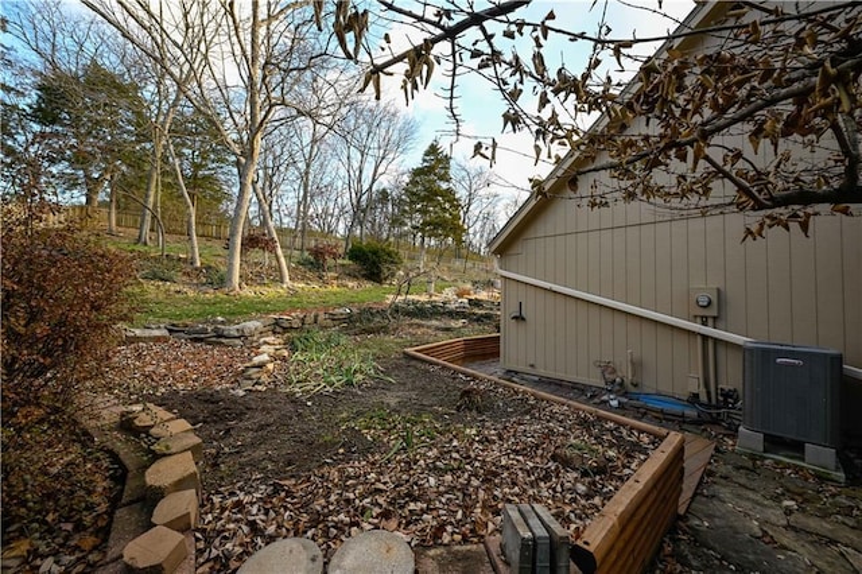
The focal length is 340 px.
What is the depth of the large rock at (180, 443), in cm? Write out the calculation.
Opposite edges: (153, 445), (202, 447)
Actual span ≈ 32.1 cm
Apparent span = √((202 - 153)² + (447 - 445)²) = 49 px
Distance = focal length · actual span / apparent span = 340 · 32.1 / 49 = 222.7 cm
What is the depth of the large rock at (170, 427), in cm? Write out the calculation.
Opposite edges: (149, 434), (189, 423)
Actual span ≈ 28.8 cm
Apparent span = √((189 - 149)² + (434 - 423)²) = 41 px
Distance = focal length · actual span / apparent span = 340 · 28.8 / 41 = 238.8 cm
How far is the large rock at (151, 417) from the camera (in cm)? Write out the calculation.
Opposite edges: (120, 423), (176, 415)
Actual span ≈ 39.6 cm
Apparent span = √((176 - 120)² + (423 - 415)²) = 57 px
Distance = focal length · actual span / apparent span = 340 · 39.6 / 57 = 236.2 cm
